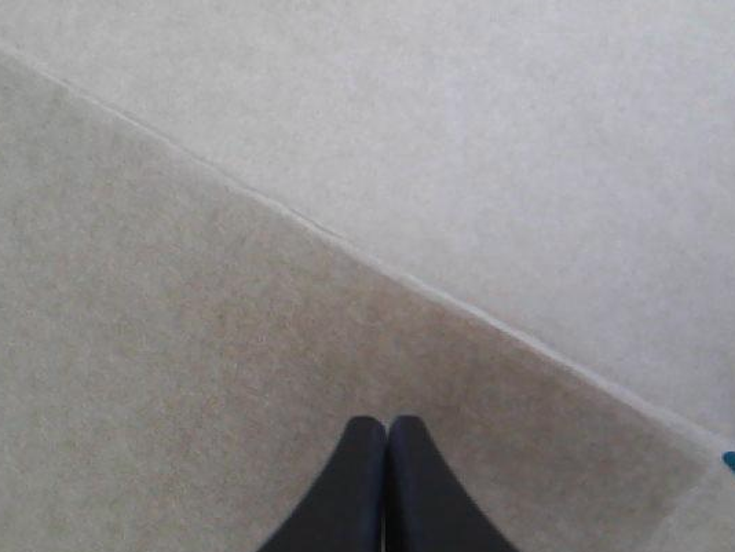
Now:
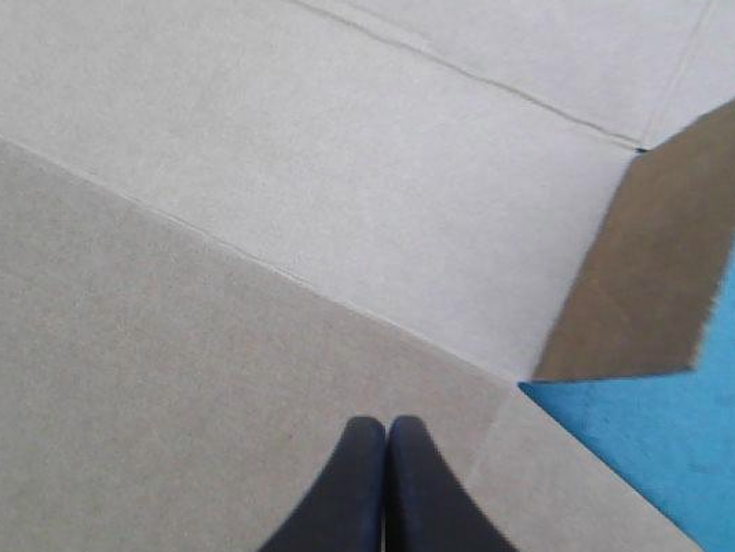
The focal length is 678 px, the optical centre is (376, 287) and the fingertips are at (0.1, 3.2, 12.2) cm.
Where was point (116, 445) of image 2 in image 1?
[72, 450]
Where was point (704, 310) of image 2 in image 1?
out of view
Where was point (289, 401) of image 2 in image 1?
[312, 425]
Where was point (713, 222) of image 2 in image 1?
out of view
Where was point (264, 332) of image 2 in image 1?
[272, 314]
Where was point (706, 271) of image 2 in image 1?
out of view
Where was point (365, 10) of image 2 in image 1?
out of view
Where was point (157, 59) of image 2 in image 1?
out of view
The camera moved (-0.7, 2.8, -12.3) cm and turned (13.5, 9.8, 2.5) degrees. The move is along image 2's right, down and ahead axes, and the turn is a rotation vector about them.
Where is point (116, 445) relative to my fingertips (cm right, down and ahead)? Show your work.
Same point in image 1: (72, 450)
Lens distortion: small
Corrected for the turn = (72, 450) rotated by (-13.5, -9.8, -2.5) degrees = (-109, 681)
Parallax in y = 681 - 445 = 236 px
Pixels from centre = 681 - 287 = 394 px
Depth = (focal length * move down - pixels from centre * move ahead) / parallax = (678 * 2.8 - 394 * (-12.3)) / 236 = (1898.4 - (-4846.2)) / 236 = 6744.6 / 236 = 28.6 cm
Right of the camera = (x - centre x) * depth / focal length = (116 - 376) * 28.6 / 678 = -11.0 cm
Down from the camera = (y - centre y) * depth / focal length = (445 - 287) * 28.6 / 678 = 6.7 cm
From the fingertips = (right, down, depth) - fingertips = (-11.0, 6.7, 28.6) - (0.1, 3.2, 12.2) = (-11.1, 3.5, 16.4) cm
Between the fingers? no
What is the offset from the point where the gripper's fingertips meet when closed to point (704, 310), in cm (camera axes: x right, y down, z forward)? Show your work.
Same point in image 1: out of view, so can't triangulate
Depth ~ 16.3 cm
Right of the camera = (x - centre x) * depth / focal length = (704 - 376) * 16.3 / 678 = 7.9 cm
Down from the camera = (y - centre y) * depth / focal length = (310 - 287) * 16.3 / 678 = 0.6 cm
From the fingertips = (right, down, depth) - fingertips = (7.9, 0.6, 16.3) - (0.1, 3.2, 12.2) = (7.8, -2.6, 4.1) cm
Between the fingers? no
